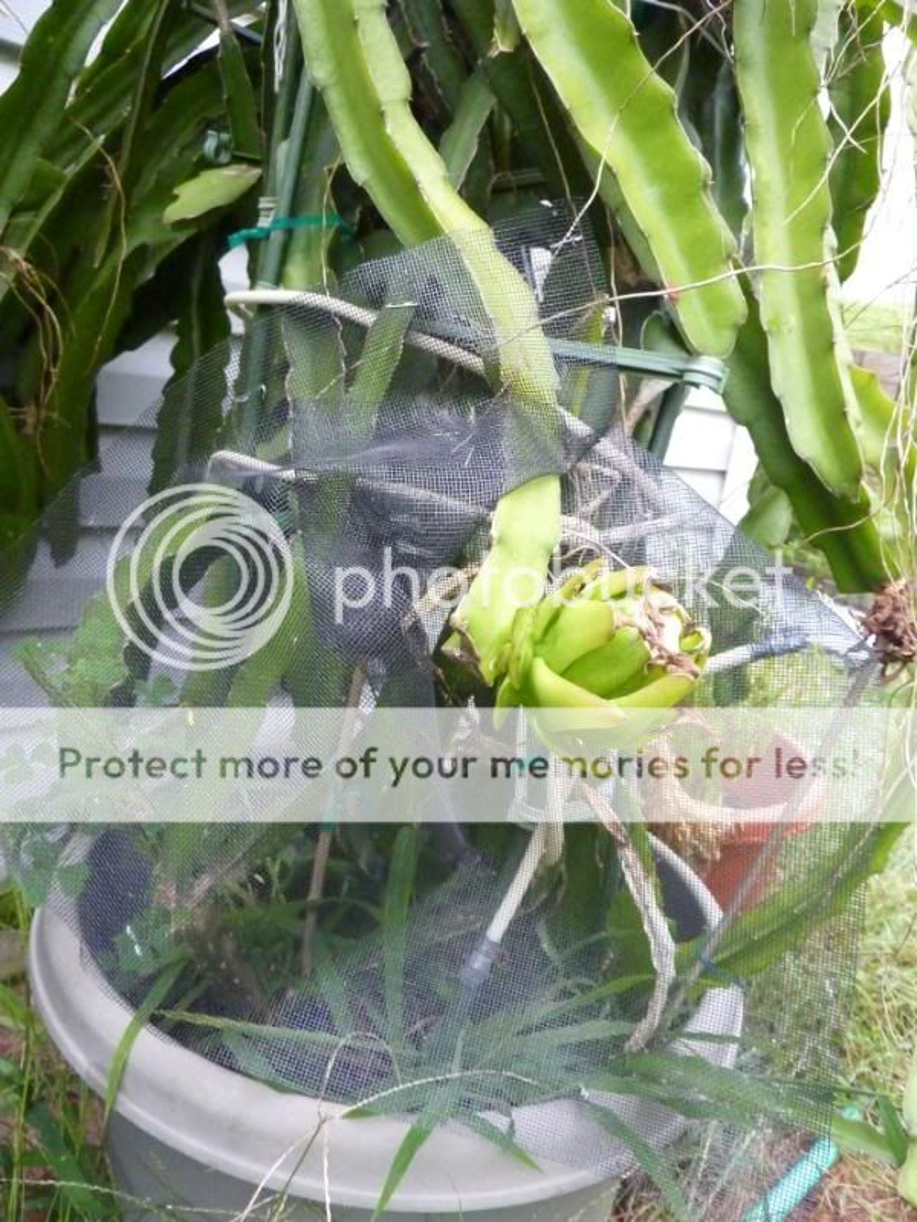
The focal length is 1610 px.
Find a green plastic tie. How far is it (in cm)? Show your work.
Pixel: (288, 226)
Edges: (228, 239), (349, 222)
Apparent span = √((349 - 228)² + (239 - 222)²) = 122 px
Real span ≈ 8.4 cm
Depth = focal length × real span / apparent span = 1610 × 8.4 / 122 = 110.9 cm
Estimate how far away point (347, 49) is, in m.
1.05
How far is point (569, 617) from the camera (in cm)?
91.3
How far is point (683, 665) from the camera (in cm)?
89.9
